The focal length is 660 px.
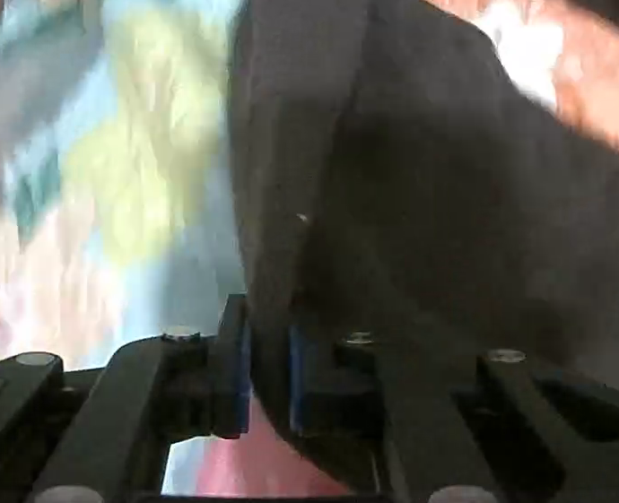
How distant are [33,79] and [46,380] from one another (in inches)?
13.43

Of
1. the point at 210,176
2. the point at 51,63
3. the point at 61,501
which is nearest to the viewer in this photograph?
the point at 61,501

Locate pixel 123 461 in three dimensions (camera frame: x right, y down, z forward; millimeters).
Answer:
(-19, 22, 66)

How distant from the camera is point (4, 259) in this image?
310 mm

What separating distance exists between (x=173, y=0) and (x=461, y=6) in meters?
0.164

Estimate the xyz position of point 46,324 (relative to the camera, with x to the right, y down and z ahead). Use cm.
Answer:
(-11.2, 3.4, 27.5)

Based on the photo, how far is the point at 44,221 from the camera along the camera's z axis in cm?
30.6

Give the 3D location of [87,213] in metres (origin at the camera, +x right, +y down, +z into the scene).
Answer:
(-0.099, -0.015, 0.290)

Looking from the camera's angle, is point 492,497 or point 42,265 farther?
point 42,265

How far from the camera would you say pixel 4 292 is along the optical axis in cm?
29.8

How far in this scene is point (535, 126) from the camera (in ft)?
0.696

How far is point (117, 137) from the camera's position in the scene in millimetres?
301

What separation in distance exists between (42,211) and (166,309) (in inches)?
4.31

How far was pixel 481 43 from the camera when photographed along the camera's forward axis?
9.39 inches

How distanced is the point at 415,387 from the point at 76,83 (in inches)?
12.31

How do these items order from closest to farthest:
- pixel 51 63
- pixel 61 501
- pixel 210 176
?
pixel 61 501 → pixel 210 176 → pixel 51 63

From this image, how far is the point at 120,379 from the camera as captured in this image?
85 millimetres

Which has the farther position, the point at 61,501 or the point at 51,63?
the point at 51,63

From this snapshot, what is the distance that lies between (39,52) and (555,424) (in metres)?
0.396

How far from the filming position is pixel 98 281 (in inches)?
10.59

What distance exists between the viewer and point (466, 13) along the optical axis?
25.2 centimetres
